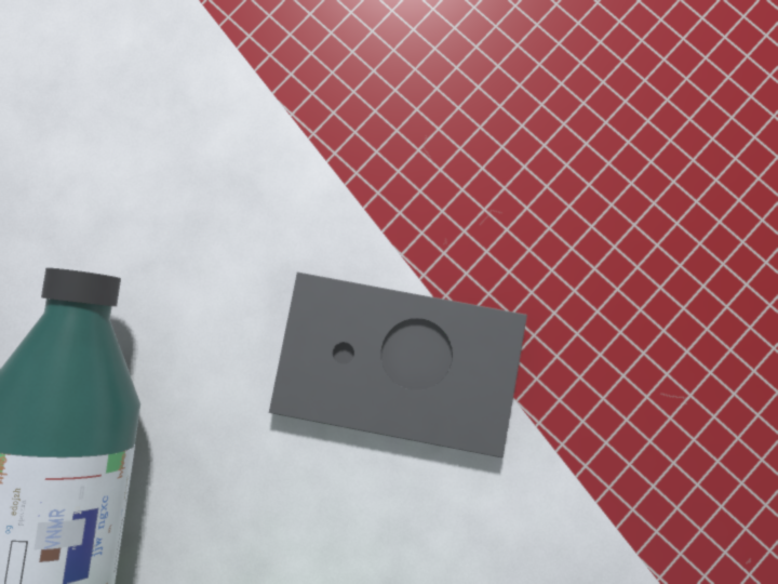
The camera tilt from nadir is 5°.
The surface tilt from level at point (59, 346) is 30°.
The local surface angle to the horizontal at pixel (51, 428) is 22°.
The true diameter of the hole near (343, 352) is 1.0 centimetres.
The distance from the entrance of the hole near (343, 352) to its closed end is 0.4 centimetres.
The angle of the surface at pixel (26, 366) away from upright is 61°.
